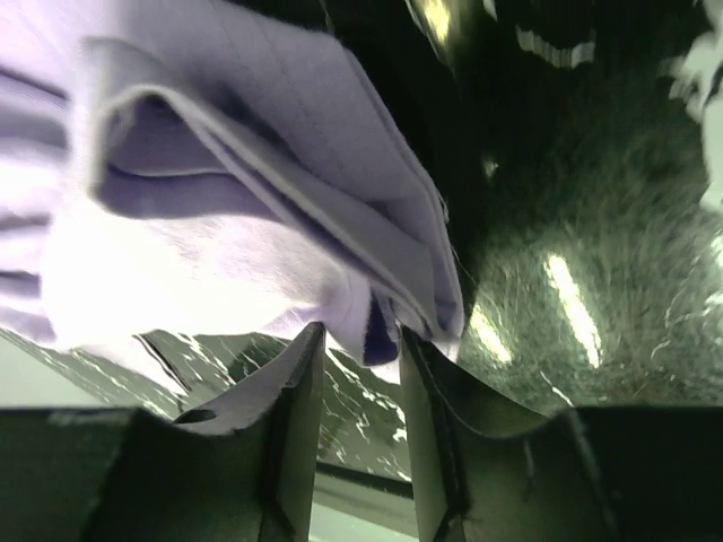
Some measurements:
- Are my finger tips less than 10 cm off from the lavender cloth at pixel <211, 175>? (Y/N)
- Y.
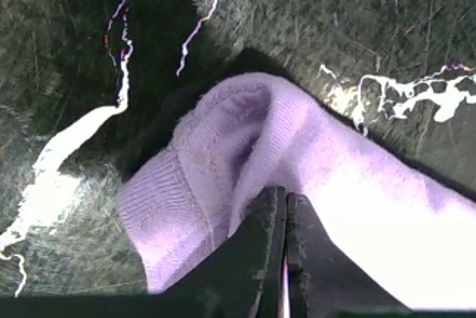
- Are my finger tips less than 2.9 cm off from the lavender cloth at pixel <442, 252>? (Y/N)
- N.
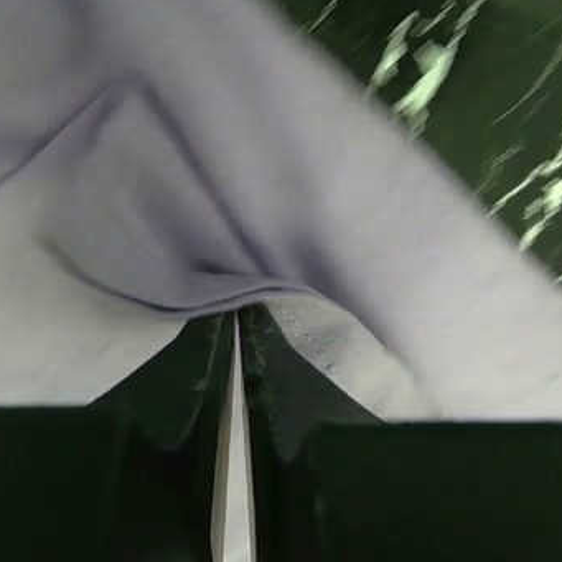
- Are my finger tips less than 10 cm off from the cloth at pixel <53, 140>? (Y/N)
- Y.
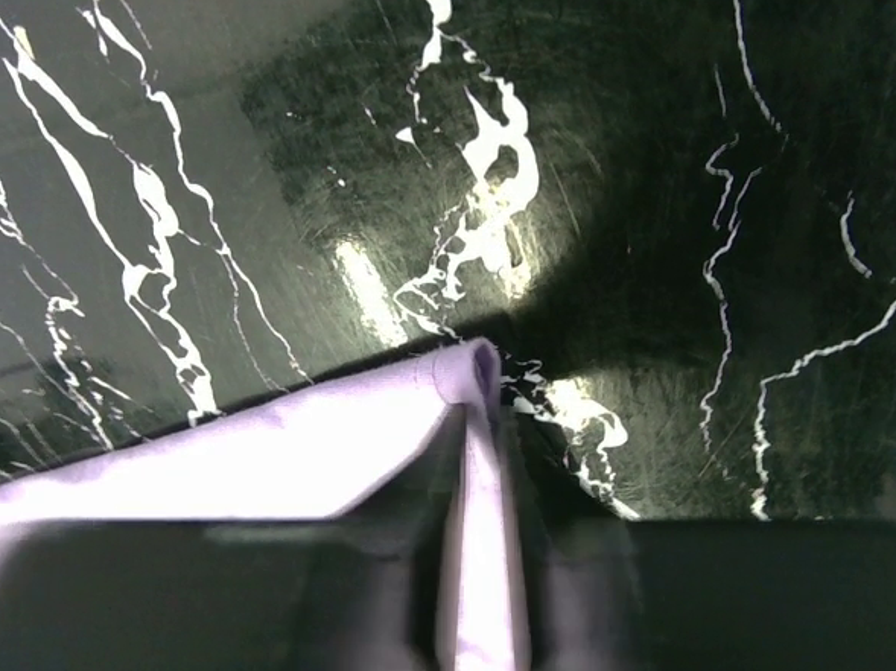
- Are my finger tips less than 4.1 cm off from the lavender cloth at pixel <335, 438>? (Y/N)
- N.
